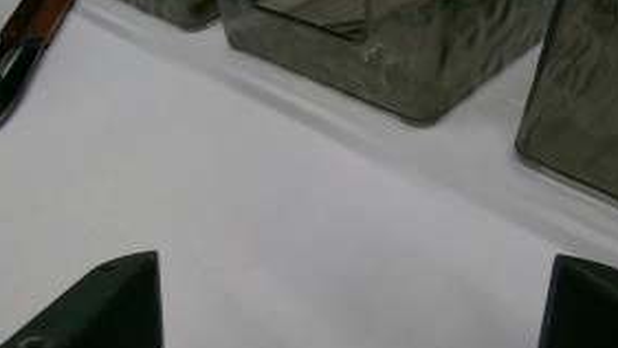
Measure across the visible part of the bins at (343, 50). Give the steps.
Actual size ≈ 15.1 cm
Edges: (245, 50), (524, 50)
Size in pixels = 524 − 245 = 279 px
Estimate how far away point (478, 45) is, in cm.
21.3
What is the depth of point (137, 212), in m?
0.20
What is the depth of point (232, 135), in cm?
22.9
